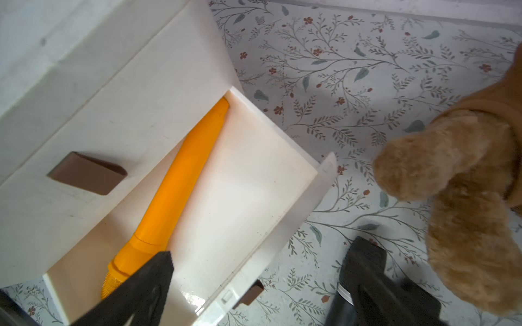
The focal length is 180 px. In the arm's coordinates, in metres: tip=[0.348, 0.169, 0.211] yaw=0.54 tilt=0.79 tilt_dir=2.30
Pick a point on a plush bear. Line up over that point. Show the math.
Plush bear: pixel (466, 183)
Going straight down, the gripper lands at: (271, 250)
Offset right in the image ≈ 0.207 m
Offset up in the image ≈ 0.059 m
Image right, in the arm's axes = (cos(yaw), sin(yaw)) = (cos(0.54), sin(0.54)) = (0.858, 0.514)
Image up, in the arm's axes = (-sin(yaw), cos(yaw)) = (-0.514, 0.858)
Move = offset right × image right + offset up × image up = 0.207 × (0.858, 0.514) + 0.059 × (-0.514, 0.858) = (0.147, 0.157) m
New position = tip + move = (0.348, 0.169) + (0.147, 0.157) = (0.495, 0.326) m
Distance to move = √(0.147² + 0.157²) = 0.215 m
Lined up before moving (within 0.02 m)? 0.215 ≥ 0.02, so no
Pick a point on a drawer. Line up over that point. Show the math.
Drawer: pixel (254, 183)
Going straight down, the gripper lands at: (271, 250)
Offset right in the image ≈ -0.027 m
Offset up in the image ≈ 0.062 m
Image right, in the arm's axes = (cos(yaw), sin(yaw)) = (cos(0.54), sin(0.54)) = (0.858, 0.514)
Image up, in the arm's axes = (-sin(yaw), cos(yaw)) = (-0.514, 0.858)
Move = offset right × image right + offset up × image up = -0.027 × (0.858, 0.514) + 0.062 × (-0.514, 0.858) = (-0.055, 0.039) m
New position = tip + move = (0.348, 0.169) + (-0.055, 0.039) = (0.293, 0.208) m
Distance to move = √((-0.055)² + 0.039²) = 0.067 m
Lined up before moving (within 0.02 m)? 0.067 ≥ 0.02, so no
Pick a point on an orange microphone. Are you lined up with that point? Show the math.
Orange microphone: pixel (180, 180)
Going straight down, the gripper lands at: (271, 250)
Offset right in the image ≈ -0.104 m
Offset up in the image ≈ 0.060 m
Image right, in the arm's axes = (cos(yaw), sin(yaw)) = (cos(0.54), sin(0.54)) = (0.858, 0.514)
Image up, in the arm's axes = (-sin(yaw), cos(yaw)) = (-0.514, 0.858)
Move = offset right × image right + offset up × image up = -0.104 × (0.858, 0.514) + 0.060 × (-0.514, 0.858) = (-0.120, -0.002) m
New position = tip + move = (0.348, 0.169) + (-0.120, -0.002) = (0.228, 0.167) m
Distance to move = √((-0.120)² + (-0.002)²) = 0.120 m
Lined up (within 0.02 m)? 0.120 ≥ 0.02, so no
